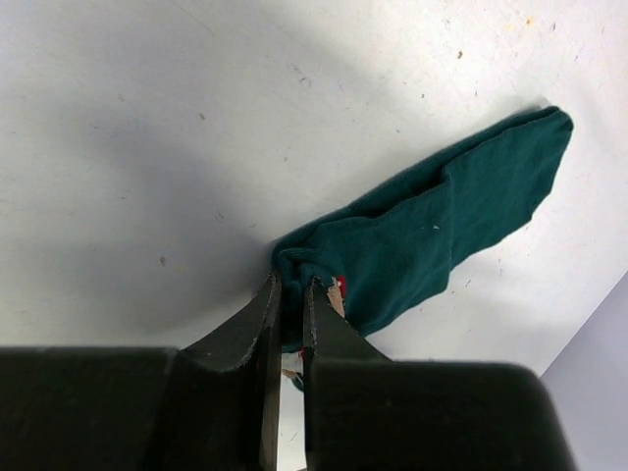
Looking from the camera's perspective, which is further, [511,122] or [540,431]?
[511,122]

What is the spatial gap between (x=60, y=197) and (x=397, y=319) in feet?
0.663

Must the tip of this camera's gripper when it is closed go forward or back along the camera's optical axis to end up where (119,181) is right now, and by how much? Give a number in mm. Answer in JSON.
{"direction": "back", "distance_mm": 38}

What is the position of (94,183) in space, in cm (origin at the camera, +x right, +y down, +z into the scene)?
(-6.2, -1.6, 10.8)

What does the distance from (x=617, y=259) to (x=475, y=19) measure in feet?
1.629

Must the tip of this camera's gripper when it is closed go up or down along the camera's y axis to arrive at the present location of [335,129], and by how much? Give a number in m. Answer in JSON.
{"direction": "up", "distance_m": 0.059}

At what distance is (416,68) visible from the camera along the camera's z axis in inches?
5.90

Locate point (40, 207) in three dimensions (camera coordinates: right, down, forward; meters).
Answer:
(-0.074, -0.008, 0.104)

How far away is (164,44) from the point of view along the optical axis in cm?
10.0

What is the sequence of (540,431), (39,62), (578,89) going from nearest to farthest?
(540,431)
(39,62)
(578,89)

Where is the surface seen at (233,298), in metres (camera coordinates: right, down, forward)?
(-0.033, 0.025, 0.161)

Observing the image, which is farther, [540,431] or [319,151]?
[319,151]

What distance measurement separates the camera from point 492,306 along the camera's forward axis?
1.090 ft

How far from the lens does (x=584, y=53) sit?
0.208m

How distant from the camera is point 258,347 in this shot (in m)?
0.081

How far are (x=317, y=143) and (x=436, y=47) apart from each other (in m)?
0.062

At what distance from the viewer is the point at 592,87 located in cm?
23.2

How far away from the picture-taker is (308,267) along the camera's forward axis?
0.153 meters

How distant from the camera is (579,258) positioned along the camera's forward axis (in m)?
0.403

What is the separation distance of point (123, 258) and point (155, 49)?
0.065 m

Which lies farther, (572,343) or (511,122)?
(572,343)

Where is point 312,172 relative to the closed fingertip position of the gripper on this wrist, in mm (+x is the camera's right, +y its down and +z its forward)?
(6, -43, -1)

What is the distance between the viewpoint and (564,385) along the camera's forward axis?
632 mm

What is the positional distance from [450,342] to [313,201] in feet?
0.751

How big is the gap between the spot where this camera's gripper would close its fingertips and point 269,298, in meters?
0.035

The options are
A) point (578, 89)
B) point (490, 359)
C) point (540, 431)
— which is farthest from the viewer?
point (490, 359)

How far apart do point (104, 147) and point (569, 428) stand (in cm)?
77.8
